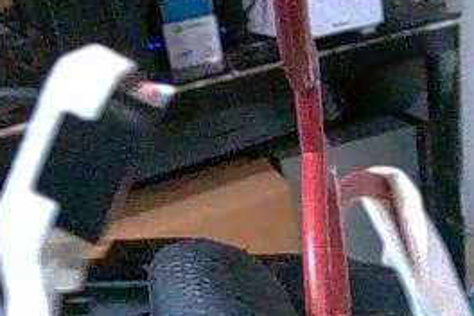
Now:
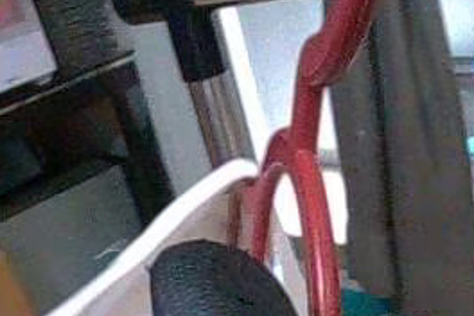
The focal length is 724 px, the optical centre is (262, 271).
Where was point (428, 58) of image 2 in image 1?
out of view
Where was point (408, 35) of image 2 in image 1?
out of view
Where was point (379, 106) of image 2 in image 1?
out of view
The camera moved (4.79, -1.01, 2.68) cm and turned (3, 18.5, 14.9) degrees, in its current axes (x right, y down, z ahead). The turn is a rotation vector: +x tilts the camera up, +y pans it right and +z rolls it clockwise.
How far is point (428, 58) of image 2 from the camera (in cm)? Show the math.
Match in image 1: out of view, so can't triangulate
Depth ~ 115.1 cm
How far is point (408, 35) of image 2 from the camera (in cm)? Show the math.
Match in image 1: out of view, so can't triangulate
Depth ~ 114.0 cm
